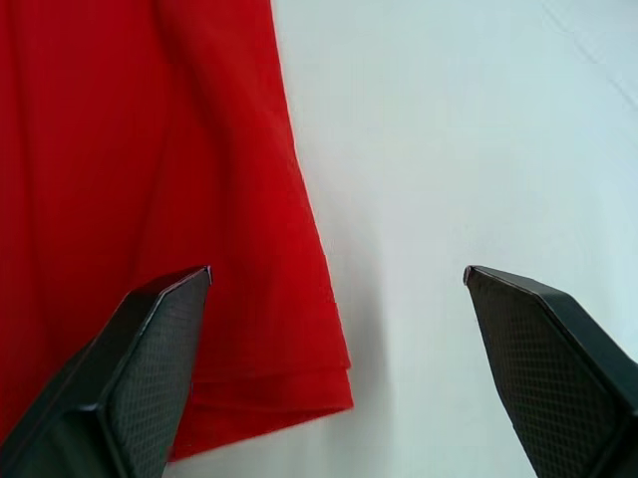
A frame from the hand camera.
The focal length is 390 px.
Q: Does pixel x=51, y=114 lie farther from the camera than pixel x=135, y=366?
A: Yes.
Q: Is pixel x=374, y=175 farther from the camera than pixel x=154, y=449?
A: Yes.
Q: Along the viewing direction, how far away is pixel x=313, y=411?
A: 110 millimetres.
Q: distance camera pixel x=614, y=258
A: 164 millimetres.
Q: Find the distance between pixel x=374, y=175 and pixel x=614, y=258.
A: 109 millimetres.
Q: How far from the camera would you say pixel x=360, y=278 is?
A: 134 millimetres.
